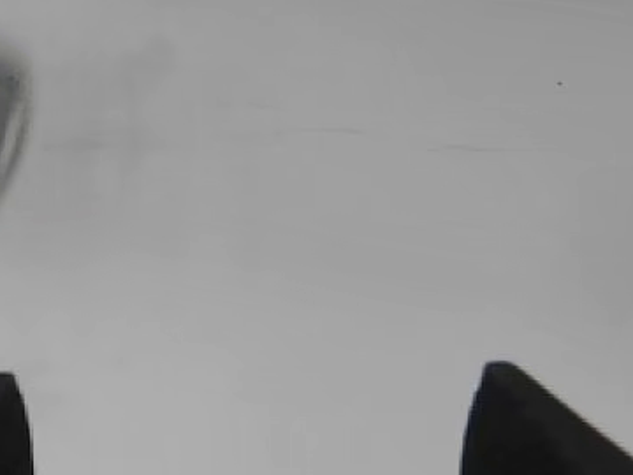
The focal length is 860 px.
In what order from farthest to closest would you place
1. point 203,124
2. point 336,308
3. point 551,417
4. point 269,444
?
point 203,124, point 336,308, point 269,444, point 551,417

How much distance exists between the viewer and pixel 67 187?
1.326 ft

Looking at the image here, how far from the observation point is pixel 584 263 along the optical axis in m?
0.41

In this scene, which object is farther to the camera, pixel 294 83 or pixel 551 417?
pixel 294 83

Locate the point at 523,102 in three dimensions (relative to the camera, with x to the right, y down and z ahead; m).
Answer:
(0.113, -0.074, 0.486)

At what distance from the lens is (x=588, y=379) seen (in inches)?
14.53

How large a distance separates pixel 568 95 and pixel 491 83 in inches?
1.69

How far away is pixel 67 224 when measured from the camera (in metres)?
0.39

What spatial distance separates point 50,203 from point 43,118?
59 mm

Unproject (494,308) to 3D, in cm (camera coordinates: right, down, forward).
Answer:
(7.9, 3.2, 38.8)

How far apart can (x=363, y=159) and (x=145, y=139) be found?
111 millimetres

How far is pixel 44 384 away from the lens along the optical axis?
33.5 cm

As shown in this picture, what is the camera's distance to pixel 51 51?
46.7 centimetres

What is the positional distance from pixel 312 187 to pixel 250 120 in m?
0.06

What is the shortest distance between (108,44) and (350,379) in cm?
24.3

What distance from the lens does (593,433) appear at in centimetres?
10.1

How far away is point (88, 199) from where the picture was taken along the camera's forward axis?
0.40 m

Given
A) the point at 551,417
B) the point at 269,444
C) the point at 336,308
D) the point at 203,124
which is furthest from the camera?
the point at 203,124

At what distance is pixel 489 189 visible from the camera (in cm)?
43.8

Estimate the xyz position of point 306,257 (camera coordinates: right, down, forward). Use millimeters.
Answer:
(-4, 9, 394)

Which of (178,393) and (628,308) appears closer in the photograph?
(178,393)

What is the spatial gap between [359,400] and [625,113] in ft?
0.81
